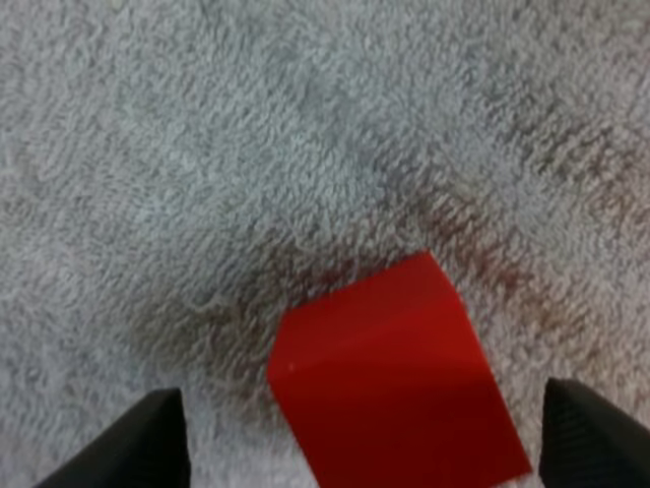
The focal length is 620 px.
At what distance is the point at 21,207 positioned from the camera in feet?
0.443

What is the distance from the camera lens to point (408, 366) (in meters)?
0.106

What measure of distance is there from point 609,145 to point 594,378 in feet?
0.179

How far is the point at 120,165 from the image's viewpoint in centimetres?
13.3

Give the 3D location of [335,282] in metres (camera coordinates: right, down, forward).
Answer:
(0.001, 0.006, 0.140)

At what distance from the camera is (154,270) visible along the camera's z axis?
139 millimetres

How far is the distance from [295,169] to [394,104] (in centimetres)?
2.5

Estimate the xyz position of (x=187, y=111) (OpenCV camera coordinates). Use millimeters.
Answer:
(-30, -30, 129)

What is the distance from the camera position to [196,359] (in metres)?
0.145

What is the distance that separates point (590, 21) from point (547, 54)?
0.010 metres

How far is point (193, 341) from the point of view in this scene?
0.144 meters

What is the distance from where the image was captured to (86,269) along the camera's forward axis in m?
0.139

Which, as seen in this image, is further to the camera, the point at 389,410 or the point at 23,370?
the point at 23,370

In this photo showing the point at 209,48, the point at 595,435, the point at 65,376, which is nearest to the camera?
the point at 595,435

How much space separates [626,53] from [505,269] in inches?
1.99

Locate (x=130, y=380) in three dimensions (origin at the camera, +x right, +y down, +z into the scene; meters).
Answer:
(-0.048, 0.030, 0.147)

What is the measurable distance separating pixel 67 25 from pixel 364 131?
0.063m

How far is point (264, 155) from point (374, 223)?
0.028 meters

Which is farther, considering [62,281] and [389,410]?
[62,281]

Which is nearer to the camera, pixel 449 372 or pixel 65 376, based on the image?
pixel 449 372

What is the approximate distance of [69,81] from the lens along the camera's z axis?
5.03 inches

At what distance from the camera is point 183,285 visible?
0.460 ft

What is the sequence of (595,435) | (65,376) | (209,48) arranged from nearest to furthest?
(595,435)
(209,48)
(65,376)
